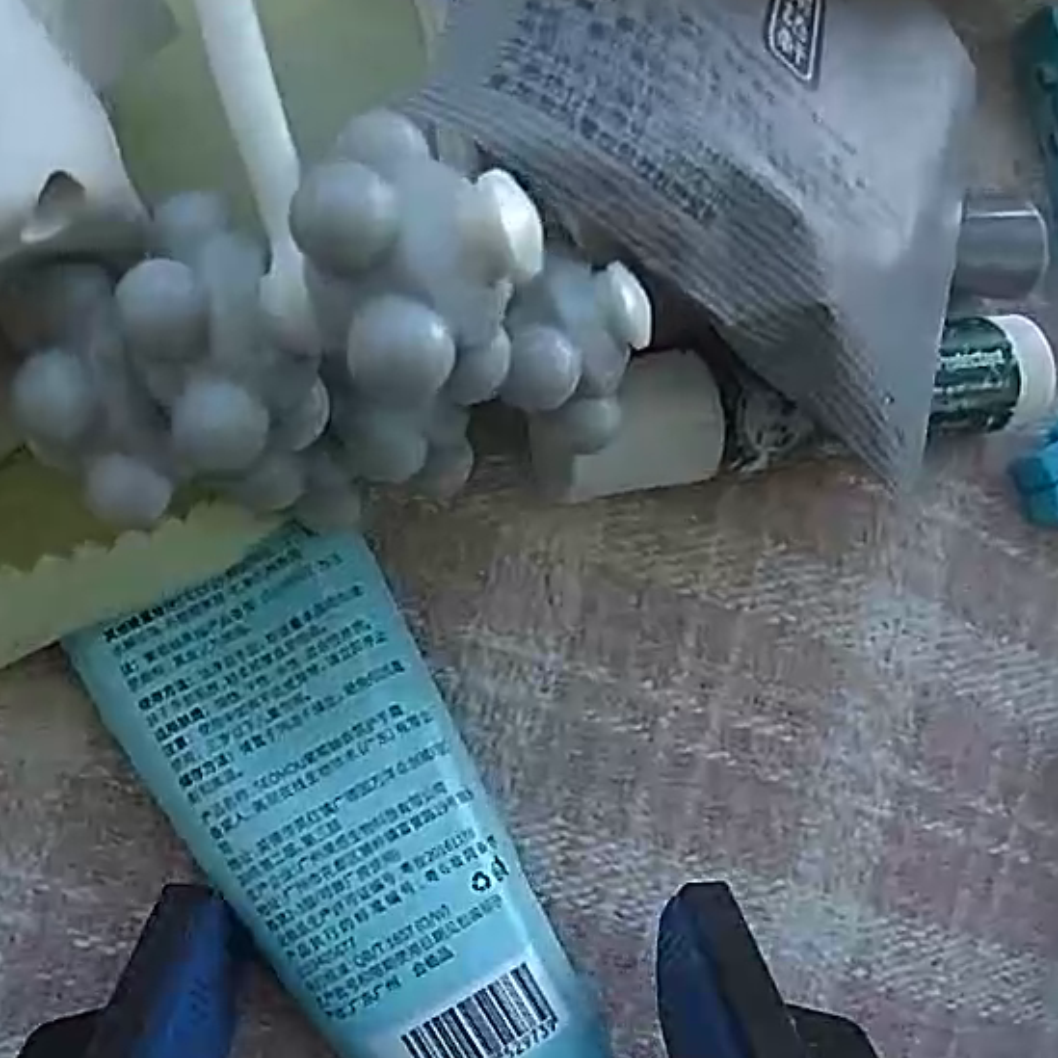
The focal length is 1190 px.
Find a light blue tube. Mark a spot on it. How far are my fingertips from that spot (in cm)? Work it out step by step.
Where the fingertips would meet: at (447, 912), depth ~ 13.1 cm
Light blue tube: at (272, 700), depth ~ 11.7 cm
Ahead = object depth - fingertip depth = 11.7 - 13.1 = -1.4 cm
Right of the fingertips ~ -1.7 cm
Down from the fingertips ~ -2.5 cm
Total distance = sqrt(ahead**2 + right**2 + down**2) = sqrt((-1.4)**2 + (-1.7)**2 + (-2.5)**2) = 3.3 cm
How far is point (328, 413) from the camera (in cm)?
9.5
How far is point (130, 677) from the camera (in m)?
0.12
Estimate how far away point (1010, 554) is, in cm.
14.9
